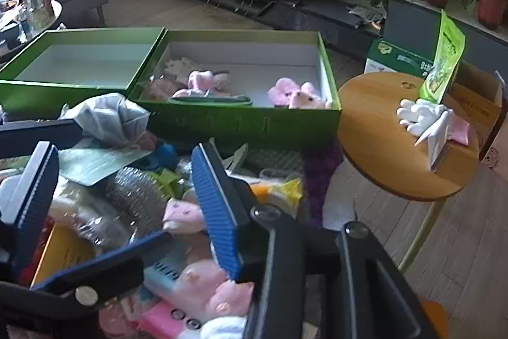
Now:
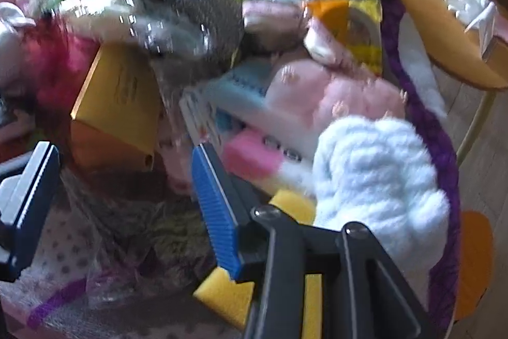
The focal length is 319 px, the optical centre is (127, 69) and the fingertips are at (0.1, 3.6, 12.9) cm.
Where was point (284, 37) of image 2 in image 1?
[198, 235]
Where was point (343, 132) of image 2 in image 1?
[215, 331]
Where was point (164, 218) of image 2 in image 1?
out of view
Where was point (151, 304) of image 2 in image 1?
out of view
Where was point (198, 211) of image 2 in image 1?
out of view
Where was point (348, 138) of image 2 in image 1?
[216, 336]
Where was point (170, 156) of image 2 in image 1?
[103, 313]
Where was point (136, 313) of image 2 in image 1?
out of view
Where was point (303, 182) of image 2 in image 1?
out of view
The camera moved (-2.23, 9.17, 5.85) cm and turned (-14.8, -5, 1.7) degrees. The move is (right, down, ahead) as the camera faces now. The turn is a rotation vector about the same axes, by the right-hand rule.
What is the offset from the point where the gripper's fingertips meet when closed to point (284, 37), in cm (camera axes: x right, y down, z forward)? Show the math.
Match in image 1: (198, 235)
Lens distortion: too large to triangulate
Depth ≈ 19.1 cm
Right of the camera ≈ 10.4 cm
Down from the camera ≈ -2.1 cm
Offset = (right, down, depth) − fingertips = (10.4, -2.1, 19.1) − (0.1, 3.6, 12.9) = (10.3, -5.7, 6.2) cm
Between the fingers? no
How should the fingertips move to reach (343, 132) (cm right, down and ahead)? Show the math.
Match in image 1: (215, 331)
Lens distortion: too large to triangulate
Depth ≈ 11.4 cm
Right of the camera ≈ 9.5 cm
Down from the camera ≈ 2.7 cm
Offset = (right, down, depth) − fingertips = (9.5, 2.7, 11.4) − (0.1, 3.6, 12.9) = (9.4, -0.9, -1.5) cm
Between the fingers? no
